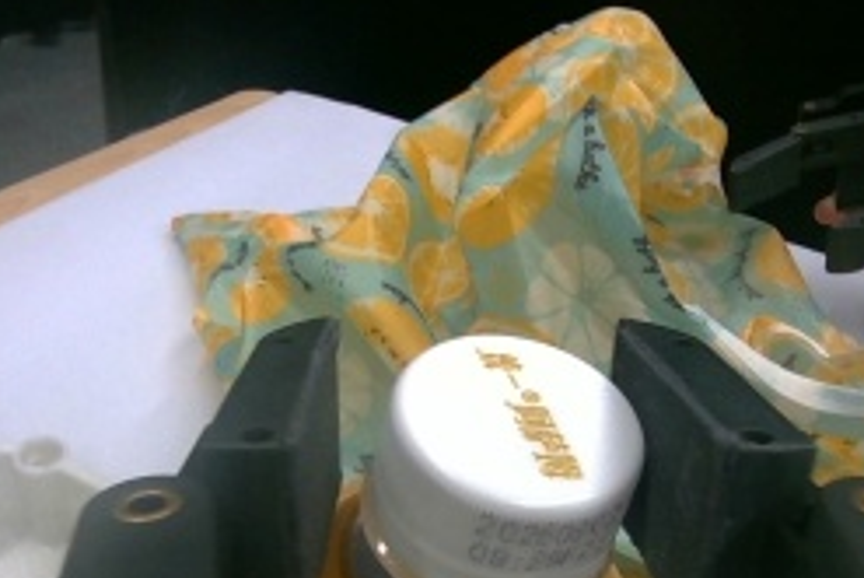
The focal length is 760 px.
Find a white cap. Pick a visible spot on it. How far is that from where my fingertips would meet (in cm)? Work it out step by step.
Where the fingertips would meet: pixel (495, 446), depth ≈ 11.2 cm
White cap: pixel (505, 464), depth ≈ 8.6 cm
Forward = object depth - fingertip depth = 8.6 - 11.2 = -2.6 cm
Right of the fingertips ≈ -0.1 cm
Down from the fingertips ≈ 0.0 cm
Straight-line distance = √(forward² + right² + down²) = √((-2.6)² + (-0.1)² + 0.0²) = 2.6 cm
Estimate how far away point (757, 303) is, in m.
0.354
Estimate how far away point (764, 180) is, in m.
0.356
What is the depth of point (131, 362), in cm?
33.4
